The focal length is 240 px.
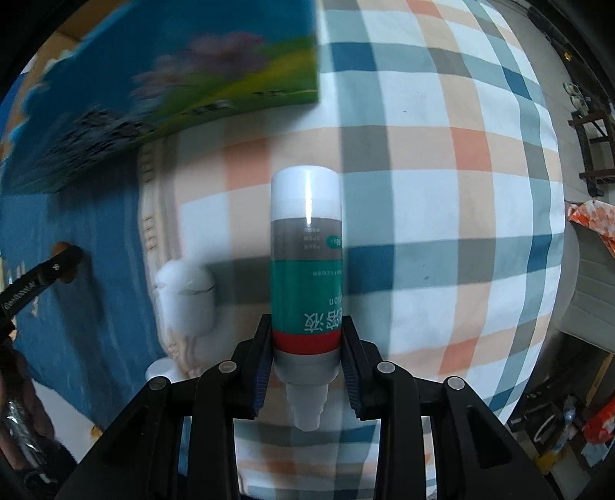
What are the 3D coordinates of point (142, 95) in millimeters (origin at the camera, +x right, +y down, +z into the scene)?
(-70, -71, 64)

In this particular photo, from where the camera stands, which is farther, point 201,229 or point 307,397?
point 201,229

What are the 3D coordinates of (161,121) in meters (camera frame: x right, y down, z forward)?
(-0.080, -0.078, 0.097)

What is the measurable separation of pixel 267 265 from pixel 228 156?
6.9cm

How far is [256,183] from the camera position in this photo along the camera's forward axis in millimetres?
125

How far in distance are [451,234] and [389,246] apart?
0.132ft

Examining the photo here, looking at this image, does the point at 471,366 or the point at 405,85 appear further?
the point at 471,366

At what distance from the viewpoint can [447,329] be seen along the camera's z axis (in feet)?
0.422

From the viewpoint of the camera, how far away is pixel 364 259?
0.127 m

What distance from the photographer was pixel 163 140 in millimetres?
124

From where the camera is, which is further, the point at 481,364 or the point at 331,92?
the point at 481,364

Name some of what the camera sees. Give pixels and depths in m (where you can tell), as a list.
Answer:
- white earbud-style case [184, 296]: 0.126 m
- walnut [68, 277]
- plaid cloth [442, 192]: 0.115 m
- floor [570, 473]

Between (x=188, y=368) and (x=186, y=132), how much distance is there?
0.171 meters

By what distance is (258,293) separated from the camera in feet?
0.451

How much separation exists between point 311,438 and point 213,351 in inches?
4.39

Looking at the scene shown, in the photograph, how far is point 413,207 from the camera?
0.119 metres

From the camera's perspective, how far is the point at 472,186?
0.111 metres

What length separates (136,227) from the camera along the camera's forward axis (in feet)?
0.459
